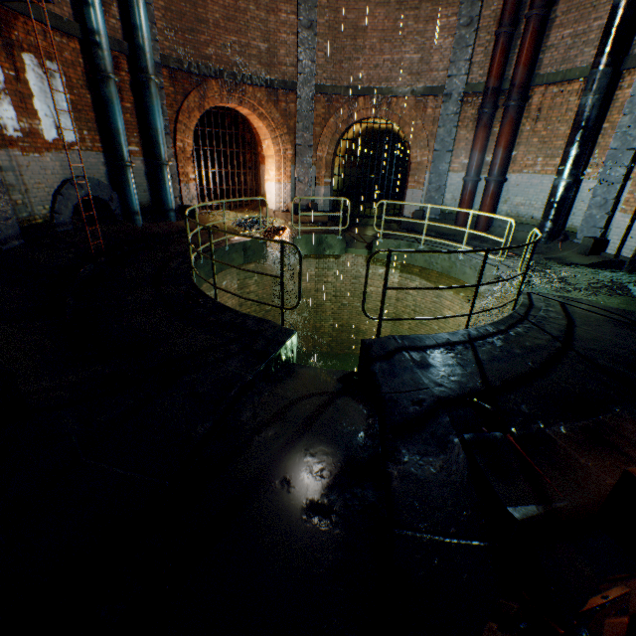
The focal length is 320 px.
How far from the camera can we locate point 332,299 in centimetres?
1252

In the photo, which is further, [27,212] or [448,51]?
[448,51]

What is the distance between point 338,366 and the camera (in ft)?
45.5

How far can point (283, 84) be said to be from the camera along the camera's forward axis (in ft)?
38.5

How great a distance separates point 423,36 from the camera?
11164mm

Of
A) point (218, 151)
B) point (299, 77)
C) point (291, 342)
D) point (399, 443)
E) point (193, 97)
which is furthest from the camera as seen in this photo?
point (218, 151)

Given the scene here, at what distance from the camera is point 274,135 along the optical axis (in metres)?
12.5

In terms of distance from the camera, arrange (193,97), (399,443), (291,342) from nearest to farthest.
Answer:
(399,443) < (291,342) < (193,97)

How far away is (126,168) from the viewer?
29.2ft

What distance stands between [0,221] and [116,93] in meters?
4.66

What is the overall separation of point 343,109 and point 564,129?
7436 mm

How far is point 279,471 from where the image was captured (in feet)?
8.80

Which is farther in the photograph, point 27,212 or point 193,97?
point 193,97

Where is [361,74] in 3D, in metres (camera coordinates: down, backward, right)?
(-9.19, -11.98, 1.63)

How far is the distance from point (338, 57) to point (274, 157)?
4.19m

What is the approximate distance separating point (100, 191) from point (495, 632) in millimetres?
10965

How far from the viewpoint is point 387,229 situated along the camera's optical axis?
13211mm

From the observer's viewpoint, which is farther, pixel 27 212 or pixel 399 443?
pixel 27 212

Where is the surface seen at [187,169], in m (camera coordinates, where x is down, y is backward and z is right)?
(-5.14, -11.01, -4.52)

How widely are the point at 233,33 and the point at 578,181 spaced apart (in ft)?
39.0

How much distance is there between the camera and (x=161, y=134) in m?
9.54

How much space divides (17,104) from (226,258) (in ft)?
16.9

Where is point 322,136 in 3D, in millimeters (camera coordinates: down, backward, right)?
(-7263, -12734, 179)
